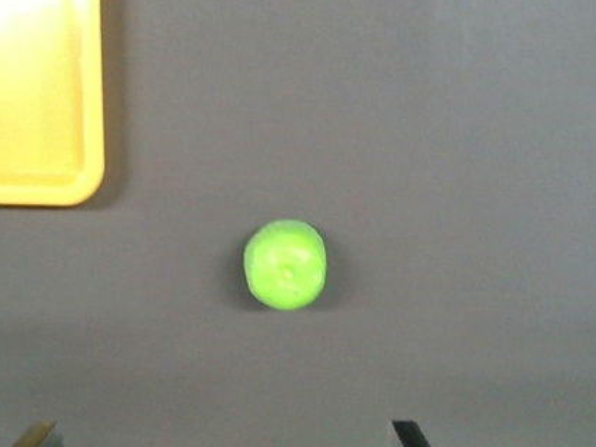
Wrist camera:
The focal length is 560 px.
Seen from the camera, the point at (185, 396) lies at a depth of 20.9 in.
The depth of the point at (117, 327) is 20.1 in.
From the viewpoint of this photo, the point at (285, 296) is 17.8 in away.
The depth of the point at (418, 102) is 19.6 in.
